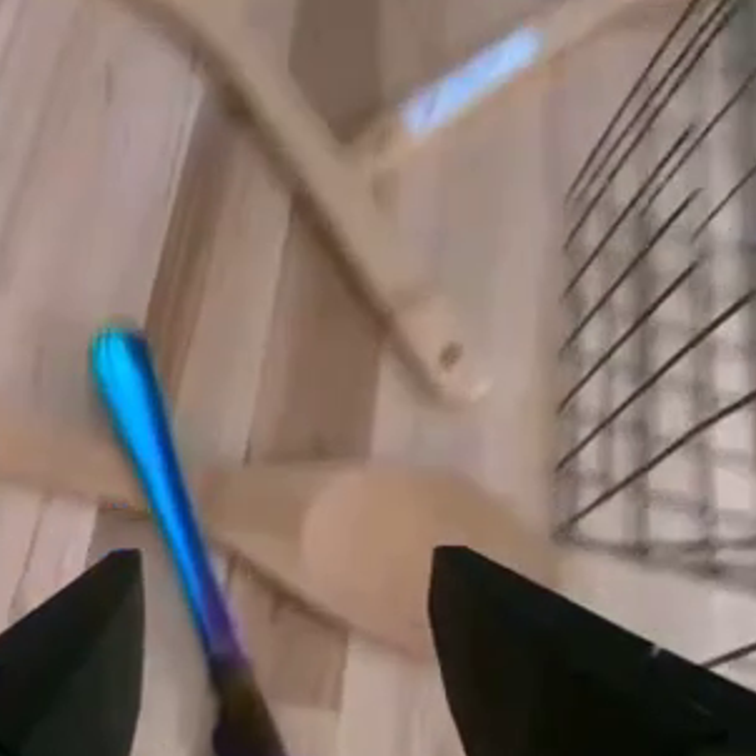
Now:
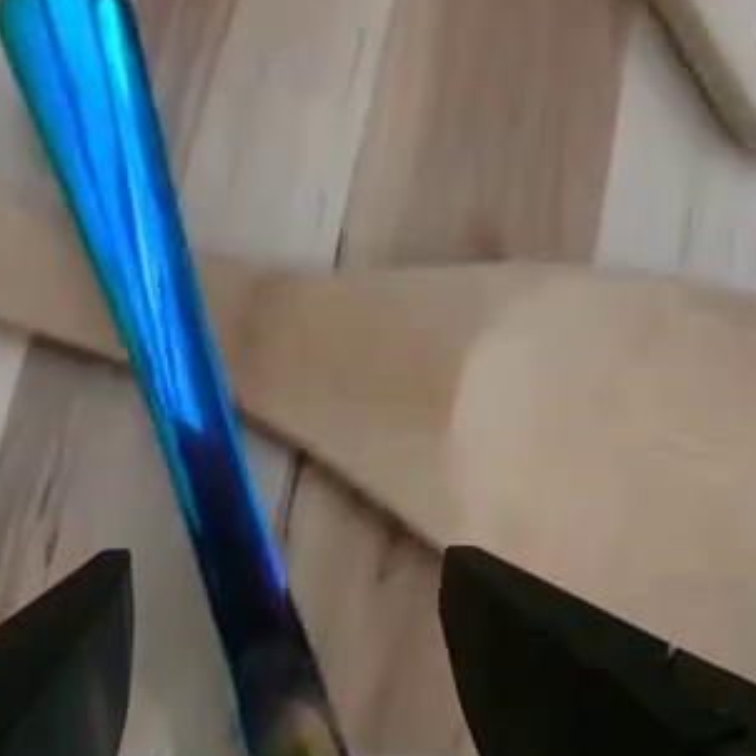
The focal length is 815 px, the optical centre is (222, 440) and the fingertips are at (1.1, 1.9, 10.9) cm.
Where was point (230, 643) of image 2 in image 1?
[205, 643]
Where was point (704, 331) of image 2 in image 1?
[421, 492]
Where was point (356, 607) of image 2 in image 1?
[262, 633]
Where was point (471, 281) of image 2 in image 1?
[312, 469]
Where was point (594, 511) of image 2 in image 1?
[375, 579]
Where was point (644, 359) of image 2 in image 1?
[395, 505]
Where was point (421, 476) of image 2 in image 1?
[291, 563]
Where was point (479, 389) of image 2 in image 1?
[317, 520]
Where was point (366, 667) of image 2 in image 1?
[268, 661]
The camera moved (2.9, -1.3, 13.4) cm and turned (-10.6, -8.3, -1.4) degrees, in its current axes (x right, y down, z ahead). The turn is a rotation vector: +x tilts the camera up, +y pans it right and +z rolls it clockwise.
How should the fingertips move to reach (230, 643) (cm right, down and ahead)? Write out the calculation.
In image 1: (205, 643)
Lens distortion: small
Without the rotation = (205, 643) rotated by (10.6, 8.3, 1.4) degrees = (320, 490)
Shift in y = 490 - 643 = -153 px
Pixels from centre = 490 - 440 = 50 px
Depth = (focal length * move down - pixels from centre * move ahead) / shift = (815 * (-1.3) - 50 * 13.4) / (-153) = (-1059.5 - 670) / (-153) = -1729.5 / (-153) = 11.3 cm
Right of the camera = (x - centre x) * depth / focal length = (230 - 222) * 11.3 / 815 = 0.1 cm
Down from the camera = (y - centre y) * depth / focal length = (643 - 440) * 11.3 / 815 = 2.8 cm
From the fingertips = (right, down, depth) - fingertips = (0.1, 2.8, 11.3) - (1.1, 1.9, 10.9) = (-1.0, 0.9, 0.4) cm
Between the fingers? maybe
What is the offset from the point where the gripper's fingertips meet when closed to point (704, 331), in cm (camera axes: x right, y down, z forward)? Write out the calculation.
In image 1: (421, 492)
Lens distortion: small
Without the rotation = (421, 492) rotated by (10.6, 8.3, 1.4) degrees = (554, 346)
Shift in x = 554 - 704 = -150 px
Pixels from centre = 554 - 222 = 332 px
Depth = (focal length * move right - pixels from centre * move ahead) / shift = (815 * 2.9 - 332 * 13.4) / (-150) = (2363.5 - 4448.8) / (-150) = -2085.3 / (-150) = 13.9 cm
Right of the camera = (x - centre x) * depth / focal length = (704 - 222) * 13.9 / 815 = 8.2 cm
Down from the camera = (y - centre y) * depth / focal length = (331 - 440) * 13.9 / 815 = -1.9 cm
From the fingertips = (right, down, depth) - fingertips = (8.2, -1.9, 13.9) - (1.1, 1.9, 10.9) = (7.1, -3.8, 3.0) cm
Between the fingers? no
